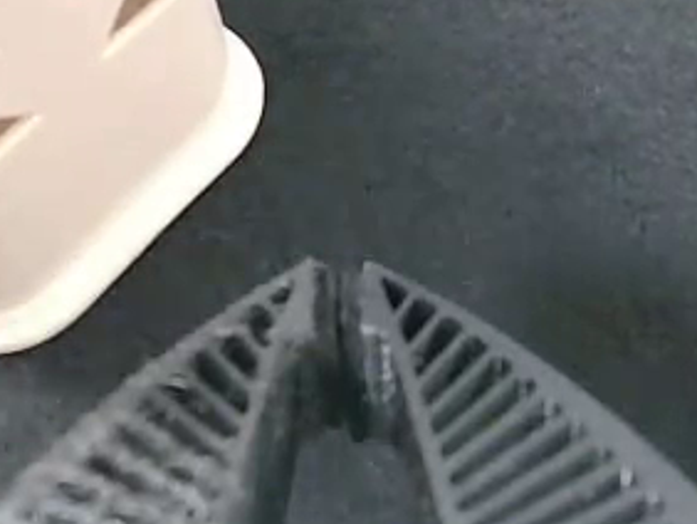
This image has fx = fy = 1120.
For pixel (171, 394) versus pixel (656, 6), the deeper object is pixel (656, 6).
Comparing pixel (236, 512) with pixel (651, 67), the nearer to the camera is pixel (236, 512).
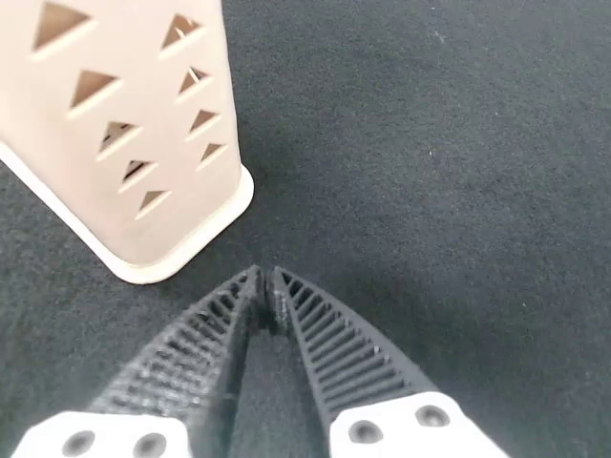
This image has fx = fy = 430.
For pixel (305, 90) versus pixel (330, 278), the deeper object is pixel (305, 90).
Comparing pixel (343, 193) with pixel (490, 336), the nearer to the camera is pixel (490, 336).
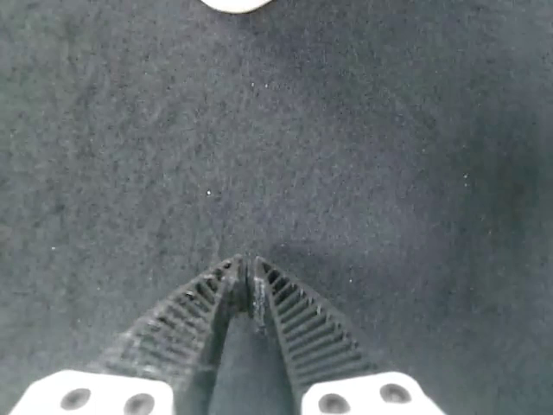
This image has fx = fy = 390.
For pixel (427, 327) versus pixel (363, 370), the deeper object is pixel (427, 327).
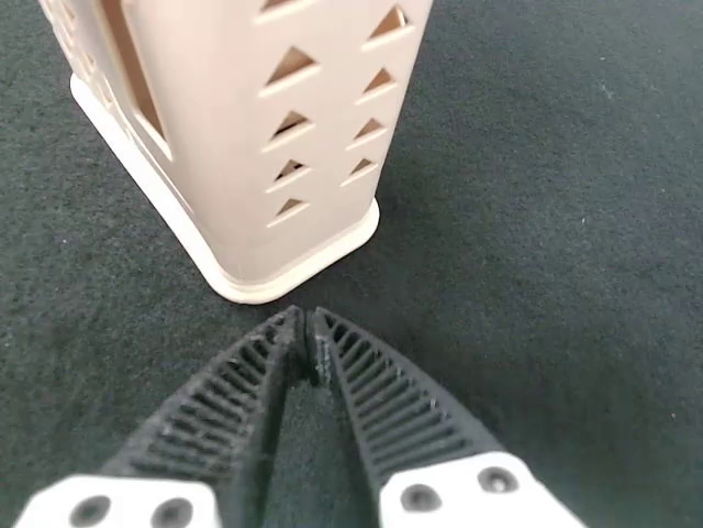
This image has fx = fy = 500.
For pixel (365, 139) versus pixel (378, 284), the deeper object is pixel (378, 284).
